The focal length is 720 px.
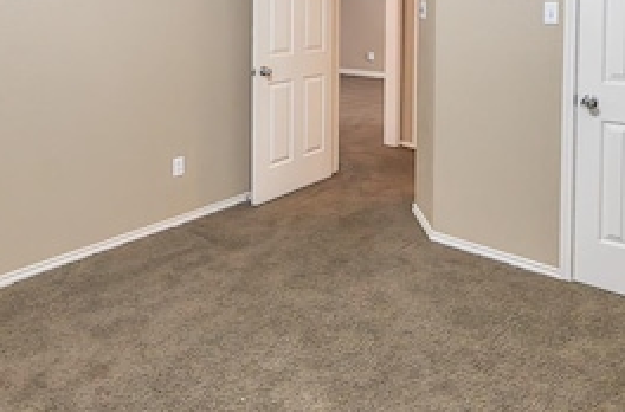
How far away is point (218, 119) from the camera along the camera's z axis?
4570mm

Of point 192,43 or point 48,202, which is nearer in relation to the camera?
point 48,202

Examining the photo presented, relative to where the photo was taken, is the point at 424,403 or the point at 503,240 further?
the point at 503,240

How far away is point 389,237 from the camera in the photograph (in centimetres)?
427

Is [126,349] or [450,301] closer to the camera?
[126,349]

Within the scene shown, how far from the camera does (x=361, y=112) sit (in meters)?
8.69

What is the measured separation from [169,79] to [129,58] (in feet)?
1.08

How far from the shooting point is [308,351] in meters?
2.90

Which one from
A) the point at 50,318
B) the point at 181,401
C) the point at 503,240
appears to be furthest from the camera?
the point at 503,240

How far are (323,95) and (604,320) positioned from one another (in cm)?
271

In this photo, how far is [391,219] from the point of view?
15.2ft

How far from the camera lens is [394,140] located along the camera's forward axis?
6.84 m

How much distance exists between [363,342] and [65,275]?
1571 millimetres

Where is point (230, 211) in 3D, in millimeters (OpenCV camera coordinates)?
(-538, 26, 4672)

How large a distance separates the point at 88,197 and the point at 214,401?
5.64 feet

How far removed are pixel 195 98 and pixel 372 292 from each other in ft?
5.59

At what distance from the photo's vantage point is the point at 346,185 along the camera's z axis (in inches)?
212

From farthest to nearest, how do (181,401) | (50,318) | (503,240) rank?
1. (503,240)
2. (50,318)
3. (181,401)

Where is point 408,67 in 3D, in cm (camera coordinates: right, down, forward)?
(90, -134, 687)

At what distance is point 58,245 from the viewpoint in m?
3.72

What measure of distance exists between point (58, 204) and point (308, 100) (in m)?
2.11

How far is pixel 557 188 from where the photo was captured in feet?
11.9

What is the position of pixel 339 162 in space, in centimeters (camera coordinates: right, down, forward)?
(21, -38, 608)
